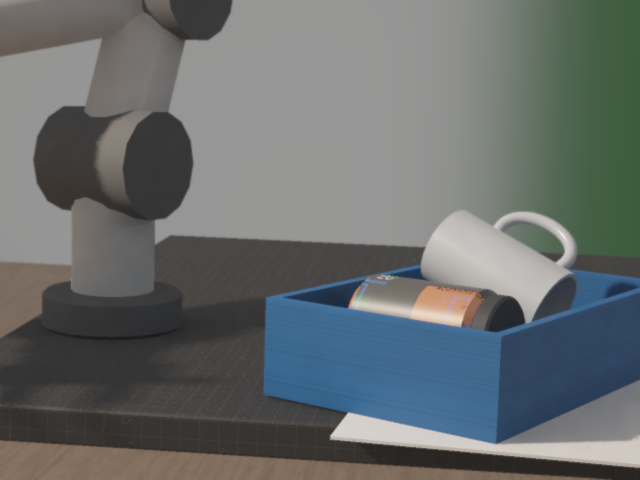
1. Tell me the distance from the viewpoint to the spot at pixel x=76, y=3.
Roughly 1215 mm from the viewpoint.
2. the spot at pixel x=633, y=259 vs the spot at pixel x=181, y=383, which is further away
I think the spot at pixel x=633, y=259.
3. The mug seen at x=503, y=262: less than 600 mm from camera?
no
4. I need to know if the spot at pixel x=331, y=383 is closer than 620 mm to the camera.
no
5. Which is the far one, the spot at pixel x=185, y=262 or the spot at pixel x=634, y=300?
The spot at pixel x=185, y=262 is the more distant one.
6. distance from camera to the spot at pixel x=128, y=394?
The depth is 1054 mm.
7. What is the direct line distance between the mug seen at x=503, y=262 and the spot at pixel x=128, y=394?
About 309 mm, straight-line.
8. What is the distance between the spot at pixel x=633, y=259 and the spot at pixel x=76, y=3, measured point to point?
roughly 903 mm
